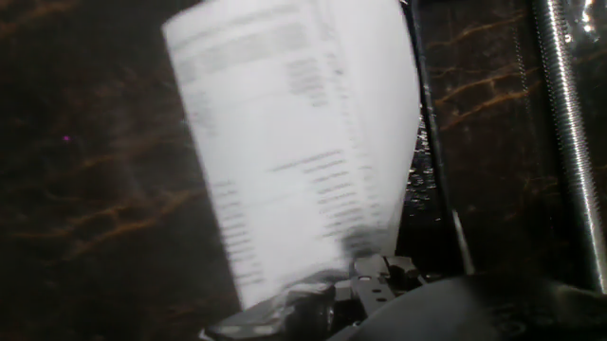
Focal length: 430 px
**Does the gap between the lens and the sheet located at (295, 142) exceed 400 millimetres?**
No

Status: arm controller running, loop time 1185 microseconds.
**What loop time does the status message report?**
The reported loop time is 1185 microseconds.

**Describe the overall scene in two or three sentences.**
A blurry white sheet of paper with lines of dark print lies over a dark surface with brownish, vein-like streaks. Part of a dark gripper reaches in from the bottom edge, near the lower end of the paper. A silvery ribbed strip or tube runs down the right side.

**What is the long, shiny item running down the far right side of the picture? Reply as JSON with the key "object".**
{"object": "silvery ribbed strip or tube"}

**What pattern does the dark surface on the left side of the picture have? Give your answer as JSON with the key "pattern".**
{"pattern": "brownish vein-like streaks, like marble"}

